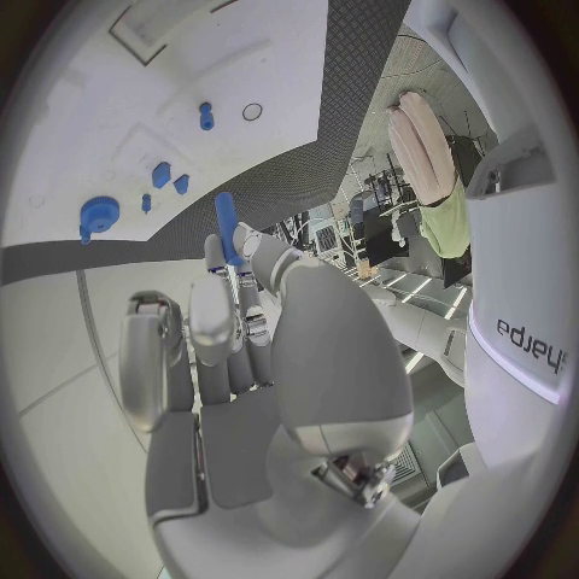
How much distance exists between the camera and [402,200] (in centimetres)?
166.9

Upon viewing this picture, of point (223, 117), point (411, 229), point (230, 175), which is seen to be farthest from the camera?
point (411, 229)

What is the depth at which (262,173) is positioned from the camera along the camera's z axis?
267mm

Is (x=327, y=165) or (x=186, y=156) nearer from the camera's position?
(x=186, y=156)

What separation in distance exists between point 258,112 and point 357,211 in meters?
1.819

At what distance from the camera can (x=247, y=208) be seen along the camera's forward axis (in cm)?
39.3

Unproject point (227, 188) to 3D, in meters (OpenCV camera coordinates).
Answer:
(-0.105, -0.149, 0.269)

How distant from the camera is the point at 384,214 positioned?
5.971 feet

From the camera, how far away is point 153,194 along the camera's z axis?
175 millimetres

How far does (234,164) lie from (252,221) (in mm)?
295

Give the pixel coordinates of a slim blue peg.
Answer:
[227,220]

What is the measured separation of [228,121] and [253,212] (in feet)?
1.020

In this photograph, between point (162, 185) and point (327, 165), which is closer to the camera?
point (162, 185)

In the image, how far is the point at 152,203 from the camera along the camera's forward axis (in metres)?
0.190

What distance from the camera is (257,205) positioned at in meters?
0.401

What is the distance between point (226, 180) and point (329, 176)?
0.870 feet

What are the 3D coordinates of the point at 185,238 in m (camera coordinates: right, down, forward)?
(-0.274, -0.112, 0.392)

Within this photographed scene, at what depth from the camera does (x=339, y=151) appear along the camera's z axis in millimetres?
265
